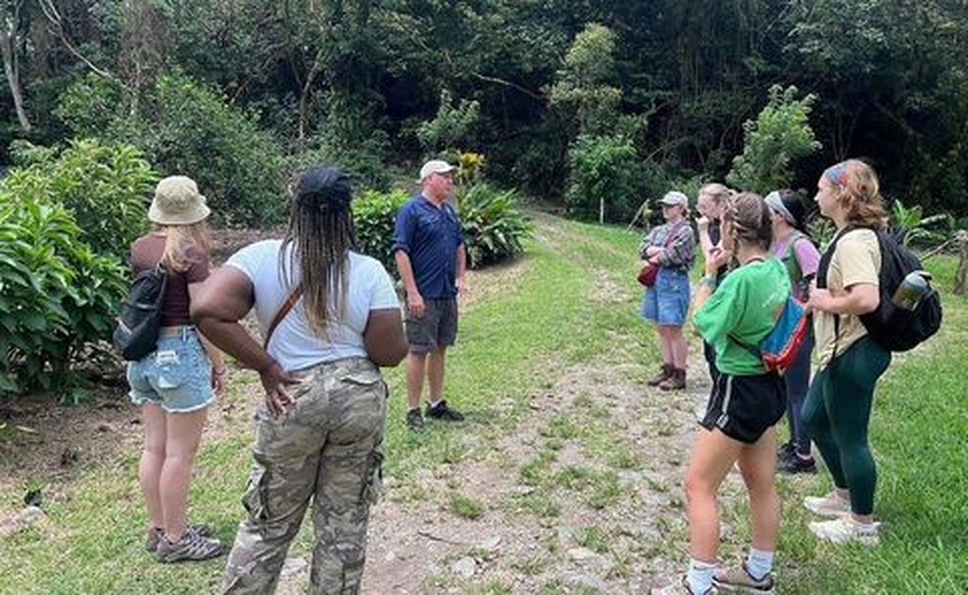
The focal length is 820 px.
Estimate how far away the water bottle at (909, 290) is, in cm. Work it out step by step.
Endpoints: (926, 271), (898, 307)
Physical size ≈ 19.1 cm
Apparent size = √((926 − 898)² + (307 − 271)²) = 46 px
Depth = focal length × physical size / apparent size = 820 × 19.1 / 46 = 340.5 cm
